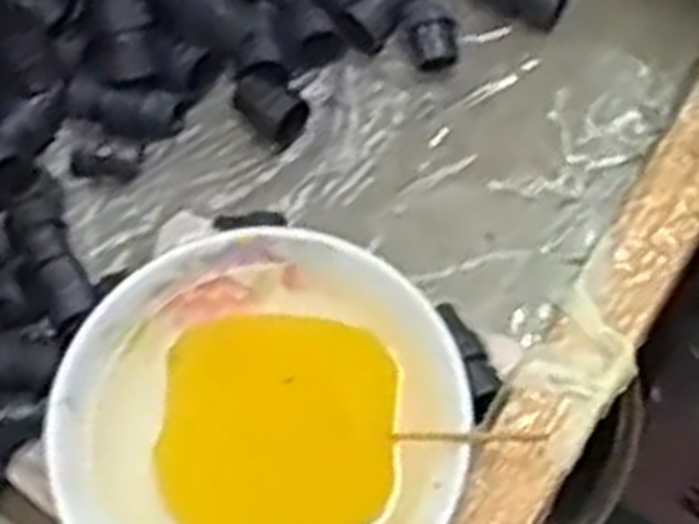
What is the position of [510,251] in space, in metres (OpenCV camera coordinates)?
(0.058, -0.004, 0.489)

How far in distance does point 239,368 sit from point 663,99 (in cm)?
19.0

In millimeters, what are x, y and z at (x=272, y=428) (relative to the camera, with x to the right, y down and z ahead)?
(-25, 55, 447)

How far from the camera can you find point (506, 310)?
48.1cm

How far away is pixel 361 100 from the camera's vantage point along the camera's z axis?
0.512 m

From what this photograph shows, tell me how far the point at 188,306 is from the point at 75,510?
0.260 ft

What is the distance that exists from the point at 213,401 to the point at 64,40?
0.153 m

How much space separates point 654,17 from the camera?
51.2cm

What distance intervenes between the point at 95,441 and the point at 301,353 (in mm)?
72

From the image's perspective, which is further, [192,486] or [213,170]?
[213,170]

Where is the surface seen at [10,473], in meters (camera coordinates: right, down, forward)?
(-0.115, 0.072, 0.465)

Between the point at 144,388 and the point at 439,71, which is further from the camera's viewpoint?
the point at 439,71

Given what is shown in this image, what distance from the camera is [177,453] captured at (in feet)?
1.452

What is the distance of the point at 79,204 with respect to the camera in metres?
0.505

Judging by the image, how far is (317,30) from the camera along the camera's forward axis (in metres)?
0.505

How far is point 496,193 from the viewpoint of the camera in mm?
496

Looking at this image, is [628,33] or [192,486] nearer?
[192,486]

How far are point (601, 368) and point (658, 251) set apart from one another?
4.7cm

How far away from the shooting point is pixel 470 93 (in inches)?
20.14

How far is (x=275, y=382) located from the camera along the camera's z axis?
1.471 ft

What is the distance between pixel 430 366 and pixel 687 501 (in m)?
0.617
